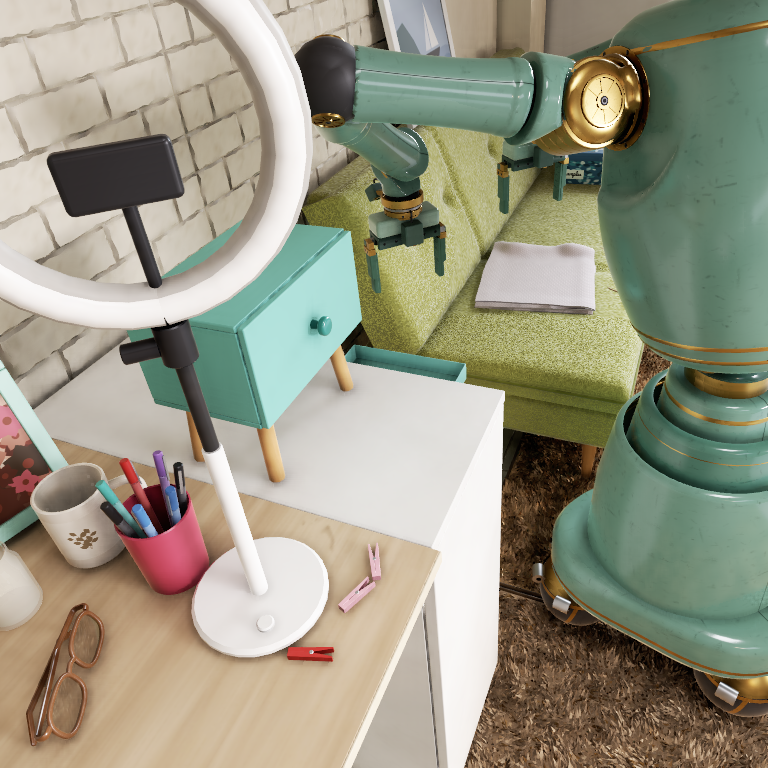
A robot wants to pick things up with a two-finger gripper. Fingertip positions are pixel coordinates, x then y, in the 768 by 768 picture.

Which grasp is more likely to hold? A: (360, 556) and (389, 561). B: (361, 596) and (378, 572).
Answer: A

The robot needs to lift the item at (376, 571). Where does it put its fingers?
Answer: [[355, 580], [384, 588]]

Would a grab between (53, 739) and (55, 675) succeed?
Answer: No

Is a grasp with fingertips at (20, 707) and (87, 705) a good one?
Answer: Yes

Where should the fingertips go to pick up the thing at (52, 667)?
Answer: [[40, 673], [101, 669]]

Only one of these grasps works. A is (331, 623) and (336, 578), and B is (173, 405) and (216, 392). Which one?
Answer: B

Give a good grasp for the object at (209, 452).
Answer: [[172, 403], [216, 390]]

